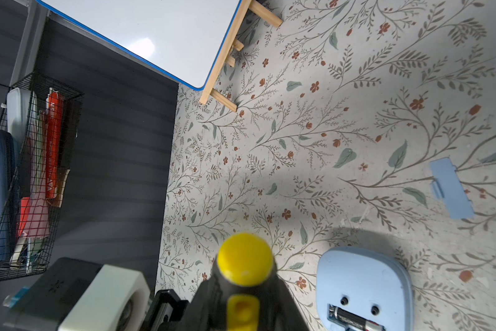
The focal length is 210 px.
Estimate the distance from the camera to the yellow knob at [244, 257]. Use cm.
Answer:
Depth: 6.9 centimetres.
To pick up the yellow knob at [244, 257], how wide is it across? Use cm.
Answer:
Roughly 1.9 centimetres.
